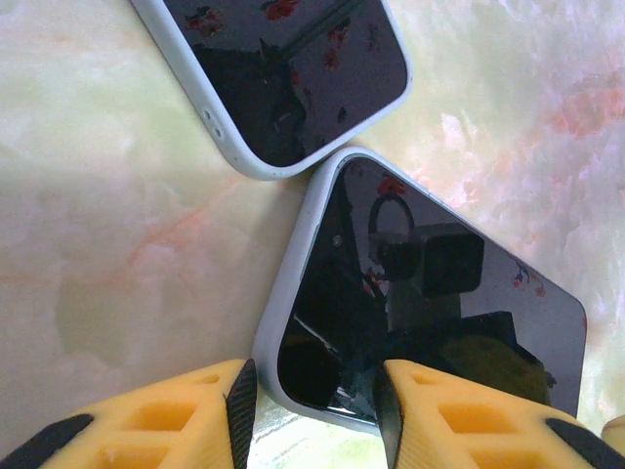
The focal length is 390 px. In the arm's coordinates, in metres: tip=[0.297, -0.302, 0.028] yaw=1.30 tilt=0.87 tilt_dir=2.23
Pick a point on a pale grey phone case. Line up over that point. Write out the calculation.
Pale grey phone case: pixel (294, 282)
Going straight down, the gripper lands at: (313, 353)
Gap right in the image ≈ -0.006 m
Gap up in the image ≈ 0.018 m
Image right, in the arm's axes = (cos(yaw), sin(yaw)) = (cos(1.30), sin(1.30)) = (0.267, 0.964)
Image up, in the arm's axes = (-sin(yaw), cos(yaw)) = (-0.964, 0.267)
Move = gap right × image right + gap up × image up = -0.006 × (0.267, 0.964) + 0.018 × (-0.964, 0.267) = (-0.019, -0.001) m
Target = tip + move = (0.297, -0.302) + (-0.019, -0.001) = (0.278, -0.303) m
Distance to move = √((-0.019)² + (-0.001)²) = 0.019 m
Lined up before moving (within 0.02 m)? 0.019 < 0.02, so yes
